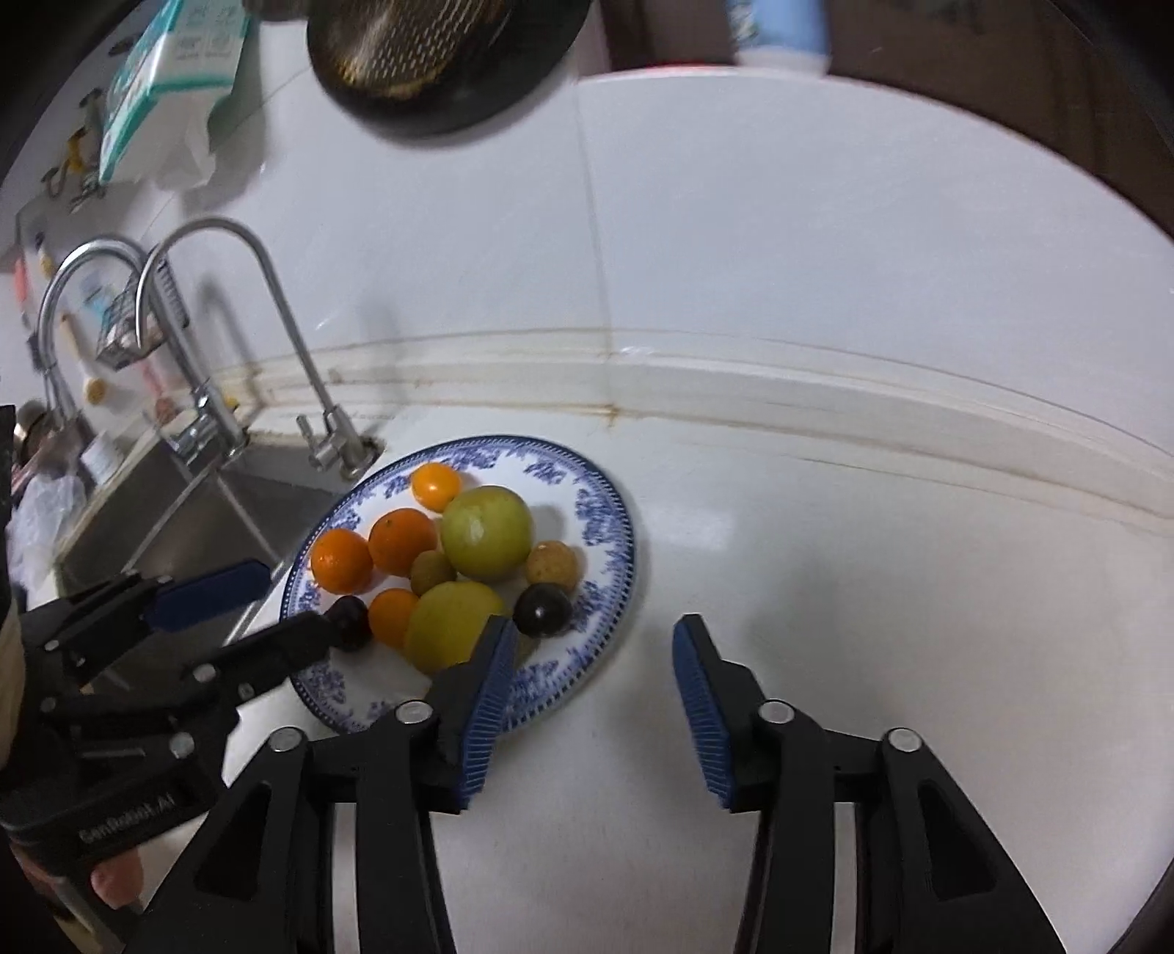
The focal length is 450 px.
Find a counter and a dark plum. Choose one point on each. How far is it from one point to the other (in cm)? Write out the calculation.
Counter: pixel (880, 588), depth ≈ 20.3 cm
Dark plum: pixel (541, 610), depth ≈ 19.2 cm
Offset in the image plane ≈ 17.5 cm
Depth offset = 20.3 − 19.2 = 1.1 cm
Total distance = √(offset in the image plane² + depth offset²) = √(17.5² + 1.1²) = 17.5 cm
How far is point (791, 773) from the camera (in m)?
0.059
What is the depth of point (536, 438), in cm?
30.4
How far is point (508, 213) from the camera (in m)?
0.262
